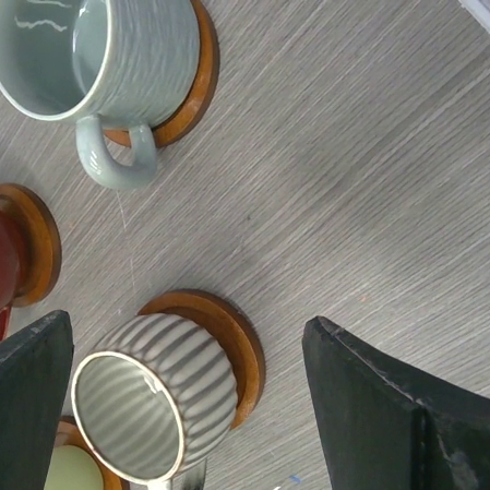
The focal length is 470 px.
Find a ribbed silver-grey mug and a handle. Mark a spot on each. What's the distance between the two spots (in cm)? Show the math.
Ribbed silver-grey mug: at (187, 403), depth: about 26.5 cm
Handle: at (116, 175), depth: about 26.5 cm
Difference in the image plane: about 13.4 cm
Depth difference = 26.5 - 26.5 = 0.0 cm
Distance = sqrt(difference in the image plane^2 + depth difference^2) = sqrt(13.4^2 + 0.0^2) = 13.4 cm
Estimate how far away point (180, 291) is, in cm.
33.9
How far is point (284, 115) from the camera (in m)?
0.289
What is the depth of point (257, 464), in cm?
34.6
